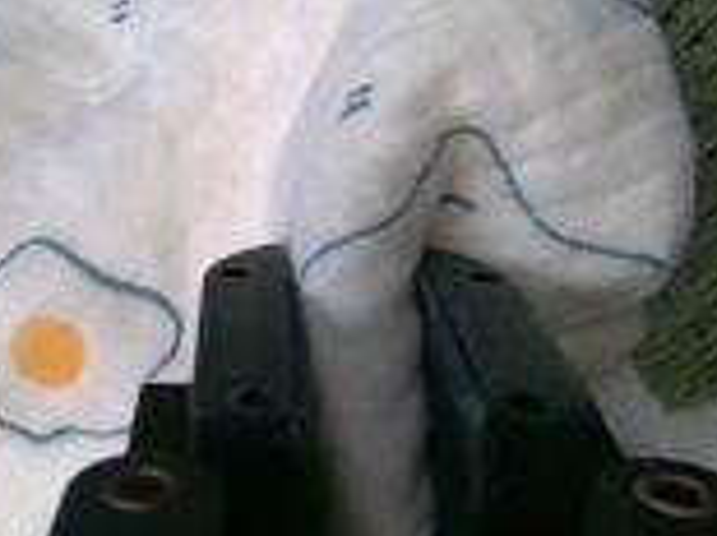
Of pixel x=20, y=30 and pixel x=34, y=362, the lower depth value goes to pixel x=34, y=362.
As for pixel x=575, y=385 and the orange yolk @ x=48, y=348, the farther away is the orange yolk @ x=48, y=348.
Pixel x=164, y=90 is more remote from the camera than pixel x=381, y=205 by 1.1 inches.
